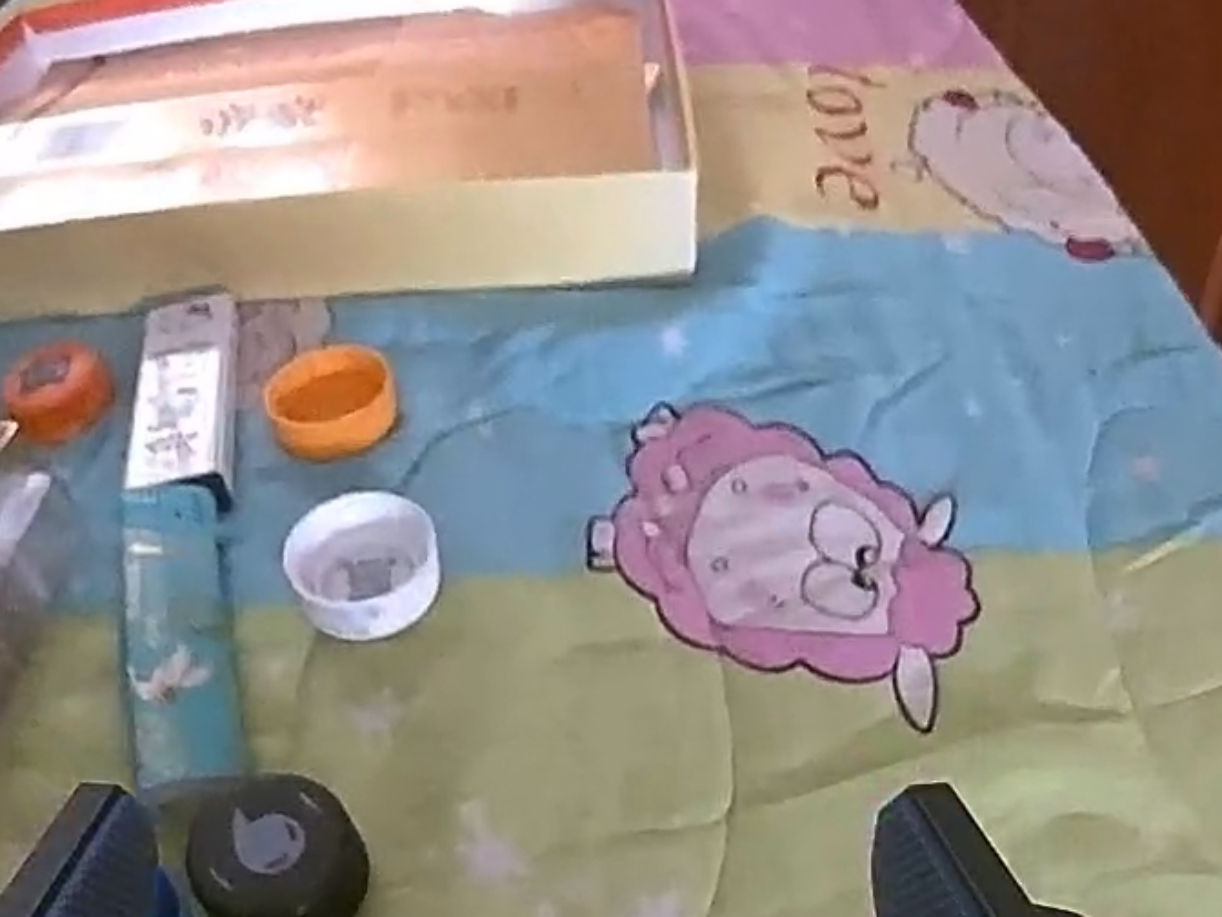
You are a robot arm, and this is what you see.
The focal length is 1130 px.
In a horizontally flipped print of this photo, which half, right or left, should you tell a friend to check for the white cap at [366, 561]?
right

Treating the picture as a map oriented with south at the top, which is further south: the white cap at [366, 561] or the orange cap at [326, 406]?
the orange cap

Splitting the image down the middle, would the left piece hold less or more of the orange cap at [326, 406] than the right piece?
more

